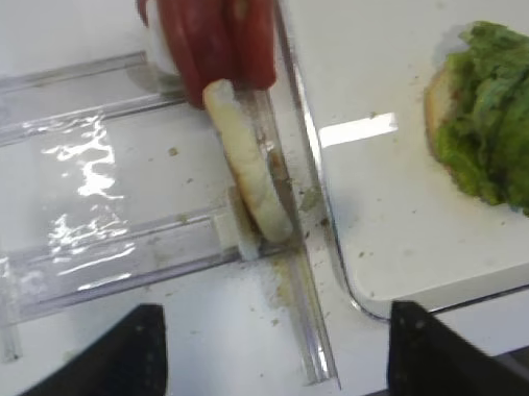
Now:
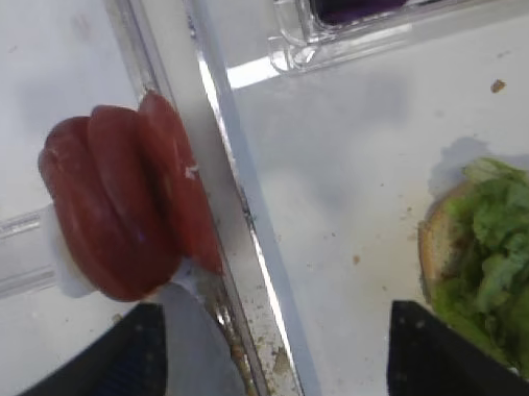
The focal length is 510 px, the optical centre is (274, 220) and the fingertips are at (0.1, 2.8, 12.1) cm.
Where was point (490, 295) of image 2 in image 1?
[483, 112]
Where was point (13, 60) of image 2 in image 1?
out of view
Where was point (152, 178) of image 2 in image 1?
[224, 5]
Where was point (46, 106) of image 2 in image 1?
out of view
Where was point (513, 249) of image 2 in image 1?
[500, 74]
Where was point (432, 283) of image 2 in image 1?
[435, 131]
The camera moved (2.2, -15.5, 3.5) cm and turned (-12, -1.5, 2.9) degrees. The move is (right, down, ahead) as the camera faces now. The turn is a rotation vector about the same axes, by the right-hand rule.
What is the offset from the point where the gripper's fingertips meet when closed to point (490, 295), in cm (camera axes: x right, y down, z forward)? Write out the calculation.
Same point in image 1: (483, 112)
Lens distortion: small
Without the rotation = (483, 112) rotated by (12, 1.5, -2.9) degrees = (506, -21)
Parallax in y = -21 - 295 = -316 px
Pixels from centre = -21 - 220 = -241 px
Depth = (focal length * move down - pixels from centre * move ahead) / parallax = (510 * (-15.5) - (-241) * 3.5) / (-316) = (-7905 - (-843.5)) / (-316) = -7061.5 / (-316) = 22.3 cm
Right of the camera = (x - centre x) * depth / focal length = (490 - 274) * 22.3 / 510 = 9.4 cm
Down from the camera = (y - centre y) * depth / focal length = (295 - 220) * 22.3 / 510 = 3.3 cm
Offset = (right, down, depth) - fingertips = (9.4, 3.3, 22.3) - (0.1, 2.8, 12.1) = (9.3, 0.5, 10.2) cm
Between the fingers? no
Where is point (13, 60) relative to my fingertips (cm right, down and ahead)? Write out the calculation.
Same point in image 1: out of view, so can't triangulate
Depth by eye: about 24.3 cm
Right of the camera: about -12.3 cm
Down from the camera: about -7.5 cm
Offset = (right, down, depth) - fingertips = (-12.3, -7.5, 24.3) - (0.1, 2.8, 12.1) = (-12.4, -10.3, 12.2) cm
Between the fingers? no
